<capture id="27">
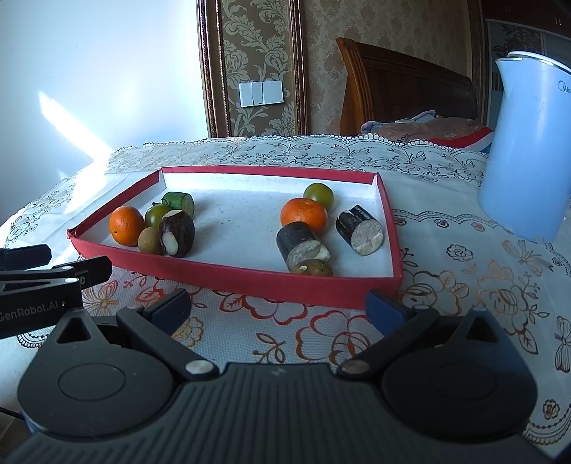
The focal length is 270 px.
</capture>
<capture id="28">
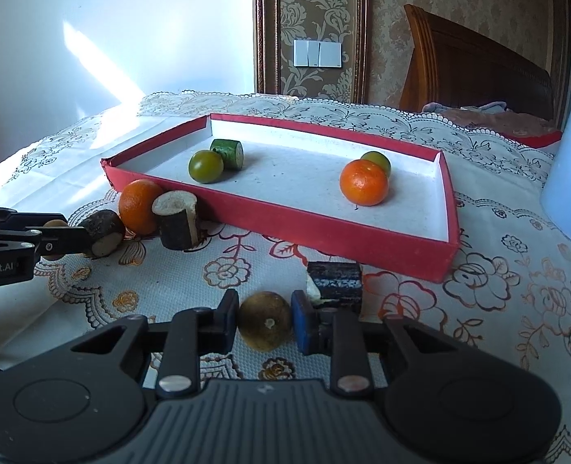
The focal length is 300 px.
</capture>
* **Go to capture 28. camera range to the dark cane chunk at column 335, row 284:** 14.9 cm
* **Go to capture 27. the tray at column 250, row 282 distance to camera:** 18.1 cm
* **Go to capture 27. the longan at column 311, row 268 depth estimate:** 18.0 cm
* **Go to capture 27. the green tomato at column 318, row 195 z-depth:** 27.0 cm
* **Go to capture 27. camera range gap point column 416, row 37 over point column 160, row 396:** 116.4 cm
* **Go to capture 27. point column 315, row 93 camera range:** 104.5 cm
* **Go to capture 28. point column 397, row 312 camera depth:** 17.3 cm
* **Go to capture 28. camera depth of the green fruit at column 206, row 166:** 28.0 cm
